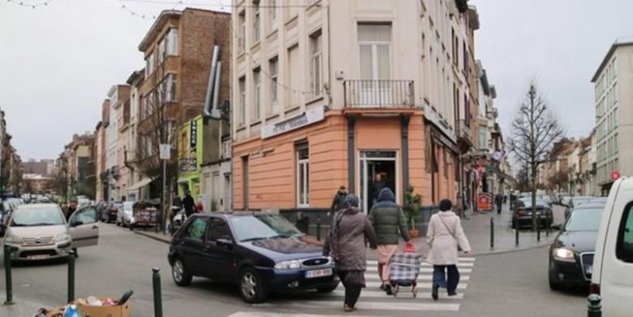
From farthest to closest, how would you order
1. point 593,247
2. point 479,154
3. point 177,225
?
point 479,154 > point 177,225 > point 593,247

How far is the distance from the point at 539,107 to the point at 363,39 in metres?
9.87

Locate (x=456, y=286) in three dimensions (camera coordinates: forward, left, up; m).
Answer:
(10.73, -2.48, -2.26)

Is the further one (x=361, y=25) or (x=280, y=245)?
(x=361, y=25)

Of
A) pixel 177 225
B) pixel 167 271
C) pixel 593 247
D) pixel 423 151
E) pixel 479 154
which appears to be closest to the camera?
pixel 593 247

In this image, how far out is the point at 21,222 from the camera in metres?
16.3

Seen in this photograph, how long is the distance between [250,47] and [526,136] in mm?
13250

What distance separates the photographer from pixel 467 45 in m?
45.7

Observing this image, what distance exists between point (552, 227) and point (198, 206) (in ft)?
51.7

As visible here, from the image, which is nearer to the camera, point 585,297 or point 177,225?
point 585,297

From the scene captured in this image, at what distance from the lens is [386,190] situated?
11.6m

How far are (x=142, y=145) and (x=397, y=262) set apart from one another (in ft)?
83.9

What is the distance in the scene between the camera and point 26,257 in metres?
15.5

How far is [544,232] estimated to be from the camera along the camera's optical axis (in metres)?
25.5

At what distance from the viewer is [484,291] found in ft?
36.6

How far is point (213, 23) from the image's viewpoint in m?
44.4

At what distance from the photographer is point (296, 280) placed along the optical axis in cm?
979

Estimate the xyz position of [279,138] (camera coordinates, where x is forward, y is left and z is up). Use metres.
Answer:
(25.55, 1.56, 0.84)

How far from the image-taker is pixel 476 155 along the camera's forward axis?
48.2m

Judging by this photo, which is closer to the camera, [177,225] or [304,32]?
[304,32]

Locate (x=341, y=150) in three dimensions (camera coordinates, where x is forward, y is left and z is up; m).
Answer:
(21.44, -0.88, 0.27)

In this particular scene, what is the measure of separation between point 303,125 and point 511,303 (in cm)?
1443

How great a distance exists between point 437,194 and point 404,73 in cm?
620
